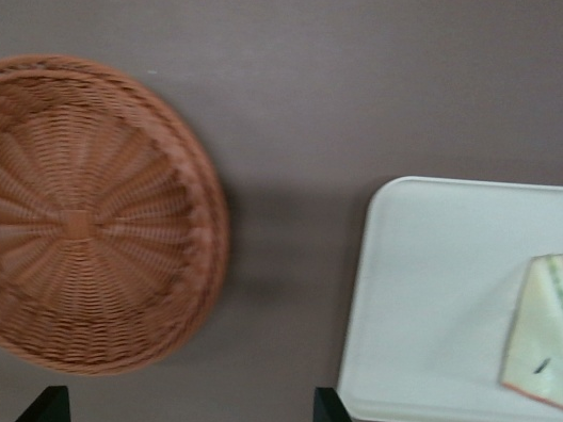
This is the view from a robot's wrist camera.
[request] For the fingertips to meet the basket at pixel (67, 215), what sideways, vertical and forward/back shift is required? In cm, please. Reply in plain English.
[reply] Roughly 14.1 cm left, 5.4 cm up and 25.4 cm forward.
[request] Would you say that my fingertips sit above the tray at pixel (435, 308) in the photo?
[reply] No.
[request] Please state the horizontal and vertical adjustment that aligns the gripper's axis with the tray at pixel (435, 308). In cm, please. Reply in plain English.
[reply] The in-plane displacement from the gripper axis to the tray at pixel (435, 308) amounts to 22.4 cm right and 3.8 cm down.
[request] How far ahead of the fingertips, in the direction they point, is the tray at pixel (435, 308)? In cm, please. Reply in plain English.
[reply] The tray: 24.5 cm.
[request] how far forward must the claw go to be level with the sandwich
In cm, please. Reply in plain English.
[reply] It's 24.0 cm.
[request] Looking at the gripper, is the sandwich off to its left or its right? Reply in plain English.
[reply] Going by the photo, right.
